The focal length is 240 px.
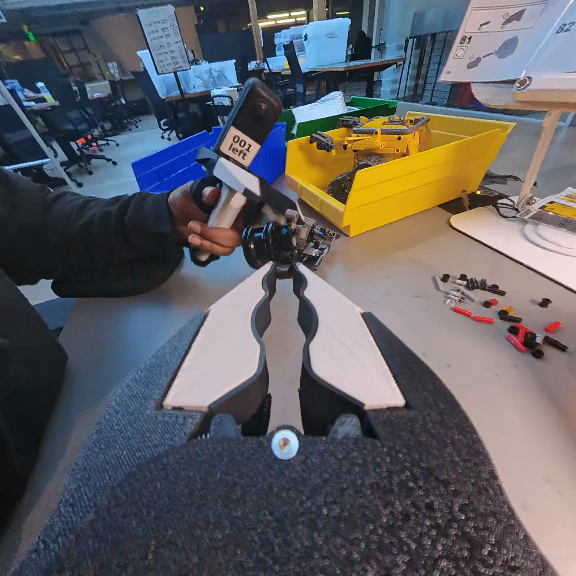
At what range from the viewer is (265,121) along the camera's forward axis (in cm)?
26.9

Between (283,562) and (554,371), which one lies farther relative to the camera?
(554,371)

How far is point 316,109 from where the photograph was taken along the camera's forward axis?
647 millimetres

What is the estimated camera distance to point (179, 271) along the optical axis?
36.4 cm

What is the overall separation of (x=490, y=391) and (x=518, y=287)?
0.14 metres

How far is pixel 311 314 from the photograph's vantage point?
99mm

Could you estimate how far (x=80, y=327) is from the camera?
299mm

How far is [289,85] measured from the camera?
3741mm

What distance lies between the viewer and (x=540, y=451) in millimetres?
164

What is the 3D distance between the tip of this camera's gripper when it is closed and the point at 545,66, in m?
0.33

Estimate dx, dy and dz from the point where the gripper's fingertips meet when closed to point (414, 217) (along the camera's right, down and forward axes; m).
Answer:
(0.206, -0.102, 0.243)

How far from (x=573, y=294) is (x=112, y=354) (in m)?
0.49

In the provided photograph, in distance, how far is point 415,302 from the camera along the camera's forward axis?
269mm

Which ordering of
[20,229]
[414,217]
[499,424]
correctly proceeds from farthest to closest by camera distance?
[414,217] → [20,229] → [499,424]

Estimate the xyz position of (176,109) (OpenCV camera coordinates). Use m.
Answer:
(-1.253, -2.005, 2.717)

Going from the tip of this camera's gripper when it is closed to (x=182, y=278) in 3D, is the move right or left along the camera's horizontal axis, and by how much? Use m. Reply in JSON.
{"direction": "left", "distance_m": 0.153}

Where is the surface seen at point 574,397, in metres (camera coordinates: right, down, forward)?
(0.218, 0.084, 0.184)

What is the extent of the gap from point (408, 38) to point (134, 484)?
6153 millimetres

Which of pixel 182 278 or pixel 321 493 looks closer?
pixel 321 493

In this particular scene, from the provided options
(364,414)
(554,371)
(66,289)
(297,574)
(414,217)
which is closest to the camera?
(297,574)

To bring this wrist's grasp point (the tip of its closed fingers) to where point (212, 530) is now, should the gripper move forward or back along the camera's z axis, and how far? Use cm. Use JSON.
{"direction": "back", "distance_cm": 11.2}

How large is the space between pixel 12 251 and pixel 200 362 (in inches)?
14.30

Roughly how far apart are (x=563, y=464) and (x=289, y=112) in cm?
83.9

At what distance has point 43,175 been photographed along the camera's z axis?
114.41 inches

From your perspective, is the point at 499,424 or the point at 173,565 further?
the point at 499,424

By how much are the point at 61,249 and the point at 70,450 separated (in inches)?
9.44

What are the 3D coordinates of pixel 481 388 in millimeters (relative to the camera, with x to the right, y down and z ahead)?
(157, 82, 197)
